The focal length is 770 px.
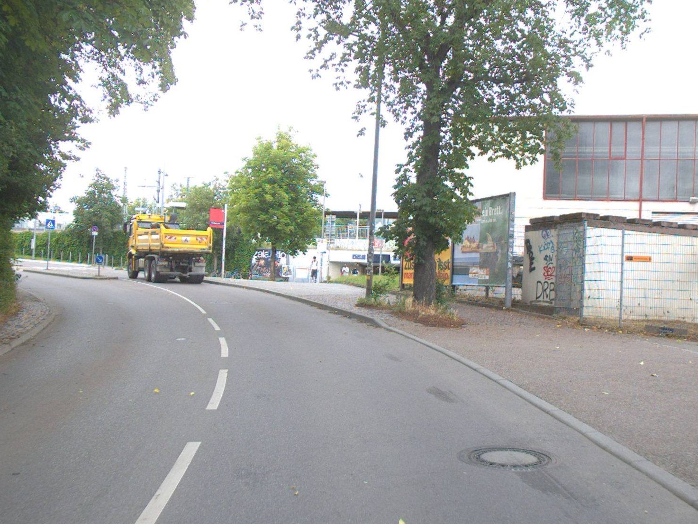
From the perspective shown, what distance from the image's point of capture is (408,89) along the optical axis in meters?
18.0

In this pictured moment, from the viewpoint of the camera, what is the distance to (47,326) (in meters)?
17.8

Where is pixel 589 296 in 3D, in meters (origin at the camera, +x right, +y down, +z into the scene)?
(6.40, 0.87, 20.21)

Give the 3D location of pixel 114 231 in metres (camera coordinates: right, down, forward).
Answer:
(-23.87, -2.94, 78.56)

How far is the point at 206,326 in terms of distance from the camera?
17.9 m

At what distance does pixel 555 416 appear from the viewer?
25.6 ft

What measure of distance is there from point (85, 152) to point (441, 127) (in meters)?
10.0

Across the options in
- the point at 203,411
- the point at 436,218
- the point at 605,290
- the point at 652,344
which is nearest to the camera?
the point at 203,411

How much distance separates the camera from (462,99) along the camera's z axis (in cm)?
1871

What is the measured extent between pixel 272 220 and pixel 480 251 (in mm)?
31843

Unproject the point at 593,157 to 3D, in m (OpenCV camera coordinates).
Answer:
(12.94, -5.27, 40.27)

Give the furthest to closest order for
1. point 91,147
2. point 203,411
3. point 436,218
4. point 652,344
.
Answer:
1. point 91,147
2. point 436,218
3. point 652,344
4. point 203,411

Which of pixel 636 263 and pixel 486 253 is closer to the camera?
pixel 636 263

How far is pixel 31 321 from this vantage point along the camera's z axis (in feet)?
59.3

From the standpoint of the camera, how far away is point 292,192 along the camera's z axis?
55.8 metres

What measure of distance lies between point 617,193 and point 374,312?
2440cm

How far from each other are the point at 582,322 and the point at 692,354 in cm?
539

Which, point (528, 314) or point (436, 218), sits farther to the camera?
point (528, 314)

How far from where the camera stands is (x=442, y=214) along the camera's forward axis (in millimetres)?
18889

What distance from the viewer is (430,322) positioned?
17941mm

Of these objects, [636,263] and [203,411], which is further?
[636,263]

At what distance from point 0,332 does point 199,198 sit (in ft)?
184

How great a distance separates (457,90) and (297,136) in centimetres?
3840
